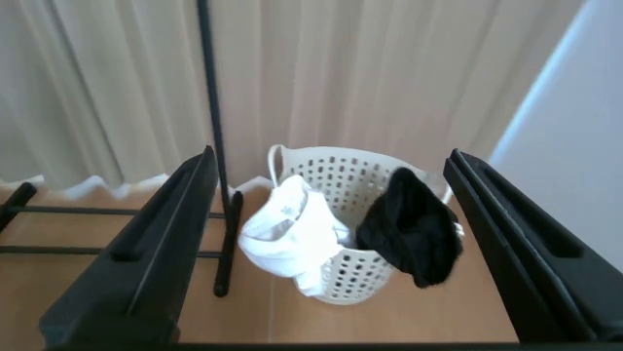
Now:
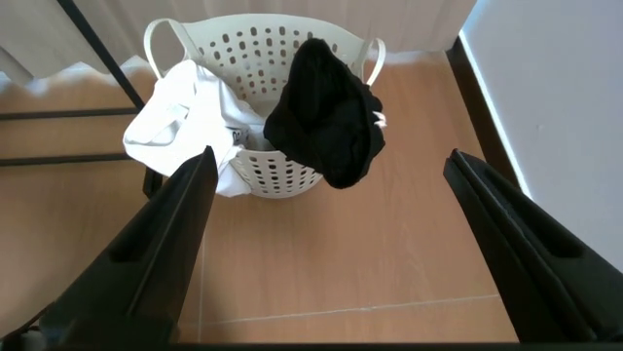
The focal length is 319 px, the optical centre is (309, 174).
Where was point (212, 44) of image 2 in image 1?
[300, 166]
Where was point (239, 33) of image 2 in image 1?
[321, 160]
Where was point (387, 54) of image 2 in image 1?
hidden
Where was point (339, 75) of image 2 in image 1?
[420, 195]
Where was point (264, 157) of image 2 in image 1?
[357, 256]
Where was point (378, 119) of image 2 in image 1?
[457, 229]
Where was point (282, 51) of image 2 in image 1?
[350, 176]
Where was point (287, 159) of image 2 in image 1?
[376, 259]
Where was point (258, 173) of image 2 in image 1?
[341, 273]
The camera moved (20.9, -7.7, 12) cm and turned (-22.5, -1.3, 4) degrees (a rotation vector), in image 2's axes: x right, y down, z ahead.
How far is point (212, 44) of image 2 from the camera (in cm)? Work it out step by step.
Same point in image 1: (300, 166)
Lens distortion: small
Without the rotation = (300, 166) rotated by (22.5, 1.3, -4) degrees = (302, 33)
Shift in x = 302 - 212 = 90 px
Pixels from centre = 302 - 309 = -7 px
Depth = (focal length * move right - pixels from centre * move ahead) / shift = (319 * 20.9 - (-7) * 12) / 90 = (6667.1 - (-84)) / 90 = 6751.1 / 90 = 75.0 cm
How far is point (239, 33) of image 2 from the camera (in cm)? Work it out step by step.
Same point in image 1: (321, 160)
Lens distortion: small
Without the rotation = (321, 160) rotated by (22.5, 1.3, -4) degrees = (324, 24)
Shift in x = 324 - 239 = 85 px
Pixels from centre = 324 - 309 = 15 px
Depth = (focal length * move right - pixels from centre * move ahead) / shift = (319 * 20.9 - 15 * 12) / 85 = (6667.1 - 180) / 85 = 6487.1 / 85 = 76.3 cm
